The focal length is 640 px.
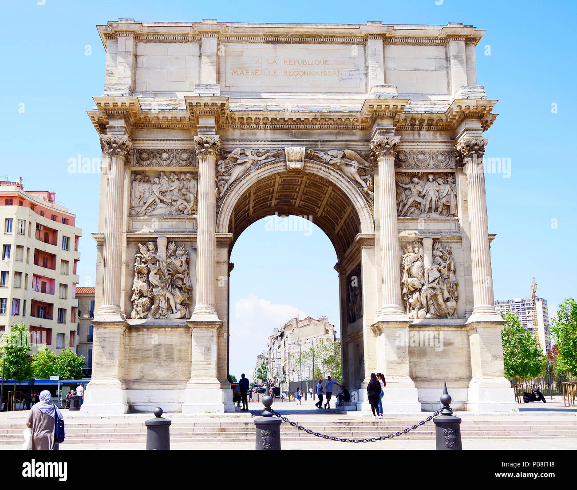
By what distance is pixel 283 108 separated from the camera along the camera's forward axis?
2650cm

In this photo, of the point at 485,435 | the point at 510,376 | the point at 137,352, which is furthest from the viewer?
the point at 510,376

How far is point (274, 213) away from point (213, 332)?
10.3m

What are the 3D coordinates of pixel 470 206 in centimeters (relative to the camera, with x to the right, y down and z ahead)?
(732, -154, 2581)

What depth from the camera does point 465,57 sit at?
27.7 meters

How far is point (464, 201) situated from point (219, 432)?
14.0m

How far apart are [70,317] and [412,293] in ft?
163

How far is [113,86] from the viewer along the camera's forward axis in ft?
84.5

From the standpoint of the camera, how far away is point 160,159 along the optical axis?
26328 mm

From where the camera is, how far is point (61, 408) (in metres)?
42.7

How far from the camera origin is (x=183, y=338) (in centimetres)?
2436

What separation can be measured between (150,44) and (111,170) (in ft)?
20.1

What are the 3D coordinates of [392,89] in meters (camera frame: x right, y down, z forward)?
(4.18, -6.27, 25.86)

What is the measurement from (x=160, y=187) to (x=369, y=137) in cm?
884

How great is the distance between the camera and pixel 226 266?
25562 mm

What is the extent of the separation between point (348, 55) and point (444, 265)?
32.6ft

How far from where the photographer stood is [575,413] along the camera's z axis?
23516 mm

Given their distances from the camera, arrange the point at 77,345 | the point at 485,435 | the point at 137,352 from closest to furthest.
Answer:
1. the point at 485,435
2. the point at 137,352
3. the point at 77,345

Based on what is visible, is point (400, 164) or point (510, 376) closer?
point (400, 164)

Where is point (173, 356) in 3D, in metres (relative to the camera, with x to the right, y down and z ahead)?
(-4.36, 4.22, 24.28)

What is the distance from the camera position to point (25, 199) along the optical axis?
6072cm

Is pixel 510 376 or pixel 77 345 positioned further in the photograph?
pixel 77 345
